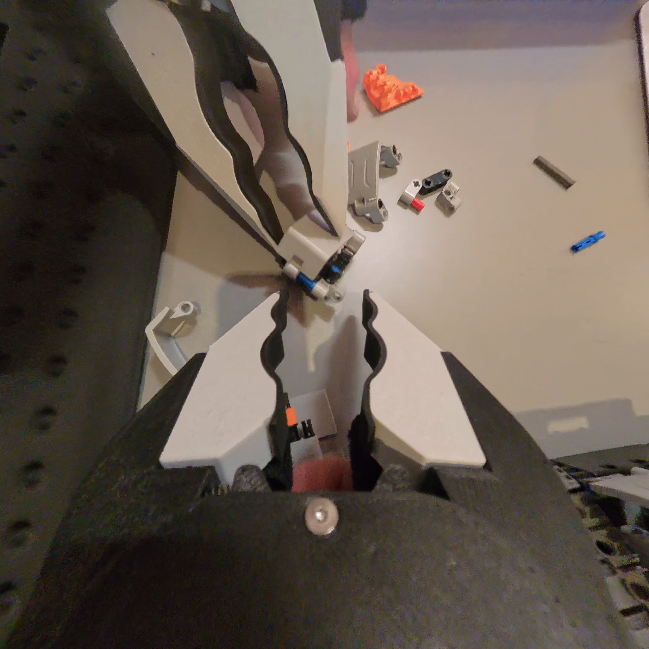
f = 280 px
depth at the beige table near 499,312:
17.8 cm
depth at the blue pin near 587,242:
18.9 cm
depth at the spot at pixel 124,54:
10.3 cm
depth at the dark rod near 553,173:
19.9 cm
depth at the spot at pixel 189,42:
9.7 cm
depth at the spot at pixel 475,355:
17.1 cm
